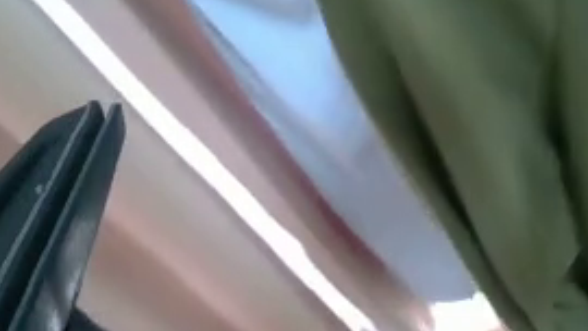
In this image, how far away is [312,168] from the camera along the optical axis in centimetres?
79.1

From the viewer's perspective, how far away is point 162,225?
0.837m

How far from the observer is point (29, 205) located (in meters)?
0.121

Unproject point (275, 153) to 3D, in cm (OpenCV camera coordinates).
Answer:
(-2.1, -1.4, 79.5)

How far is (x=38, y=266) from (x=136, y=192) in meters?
0.686

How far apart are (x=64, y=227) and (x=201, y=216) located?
706 millimetres

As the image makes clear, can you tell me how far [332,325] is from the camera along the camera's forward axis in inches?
40.86

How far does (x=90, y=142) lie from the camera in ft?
0.465

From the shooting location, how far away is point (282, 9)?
2.031 ft

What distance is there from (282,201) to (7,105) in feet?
1.035

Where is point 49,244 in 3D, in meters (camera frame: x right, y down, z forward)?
(-0.041, 0.013, 0.121)

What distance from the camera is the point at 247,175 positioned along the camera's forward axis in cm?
79.7

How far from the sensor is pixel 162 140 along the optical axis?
2.405 feet

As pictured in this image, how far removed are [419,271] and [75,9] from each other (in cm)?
53.4

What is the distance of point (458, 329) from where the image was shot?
122.6 cm

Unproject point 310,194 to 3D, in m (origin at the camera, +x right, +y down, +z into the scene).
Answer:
(0.019, 0.034, 0.854)
